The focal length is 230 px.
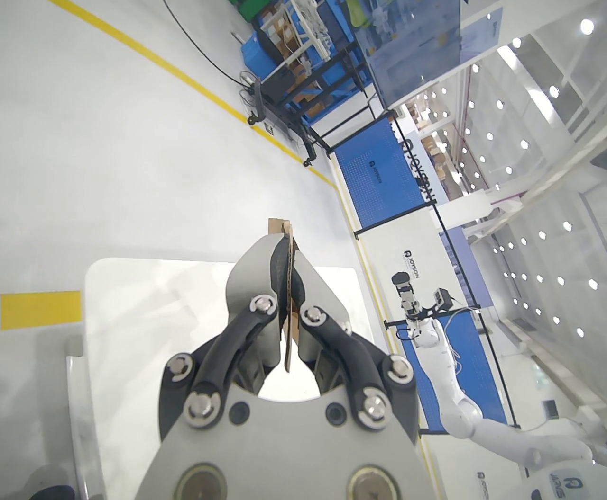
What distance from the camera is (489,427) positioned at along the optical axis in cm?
63.2

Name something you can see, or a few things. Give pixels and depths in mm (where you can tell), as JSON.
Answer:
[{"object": "carton", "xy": [289, 338]}, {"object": "table", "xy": [142, 303], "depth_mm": 294}]

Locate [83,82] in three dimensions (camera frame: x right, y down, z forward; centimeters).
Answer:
(-90.9, -75.8, 90.1)

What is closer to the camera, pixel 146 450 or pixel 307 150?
pixel 146 450

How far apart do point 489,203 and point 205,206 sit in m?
5.066

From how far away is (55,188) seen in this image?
726 millimetres

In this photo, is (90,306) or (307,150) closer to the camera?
(90,306)

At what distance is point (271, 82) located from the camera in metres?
2.031

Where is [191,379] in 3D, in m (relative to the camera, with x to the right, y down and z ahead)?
(-0.031, 0.039, 0.070)

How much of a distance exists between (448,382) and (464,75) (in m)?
5.662

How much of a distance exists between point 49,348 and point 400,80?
3.395m

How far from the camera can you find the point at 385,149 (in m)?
3.314

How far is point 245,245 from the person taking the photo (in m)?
1.433

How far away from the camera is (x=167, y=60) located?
1405 mm

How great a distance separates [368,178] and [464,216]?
2.309 meters

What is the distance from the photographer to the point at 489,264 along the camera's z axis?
214.66 inches

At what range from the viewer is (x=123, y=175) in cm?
94.5

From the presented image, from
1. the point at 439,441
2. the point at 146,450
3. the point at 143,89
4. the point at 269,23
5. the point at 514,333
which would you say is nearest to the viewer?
the point at 146,450
